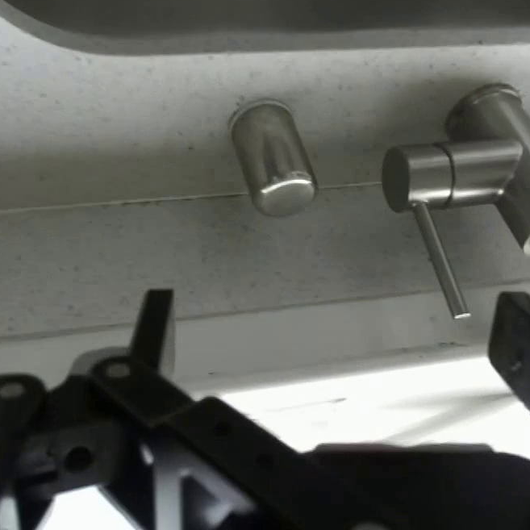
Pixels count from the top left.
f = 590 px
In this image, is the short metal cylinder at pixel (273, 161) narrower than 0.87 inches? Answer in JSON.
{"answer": false}
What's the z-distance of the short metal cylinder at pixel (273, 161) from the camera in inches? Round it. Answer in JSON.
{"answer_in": 14}
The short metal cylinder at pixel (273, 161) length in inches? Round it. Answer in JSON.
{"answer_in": 3}
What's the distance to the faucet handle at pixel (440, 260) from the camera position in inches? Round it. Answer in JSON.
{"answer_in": 14}
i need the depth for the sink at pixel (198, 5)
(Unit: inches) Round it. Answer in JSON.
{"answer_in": 15}
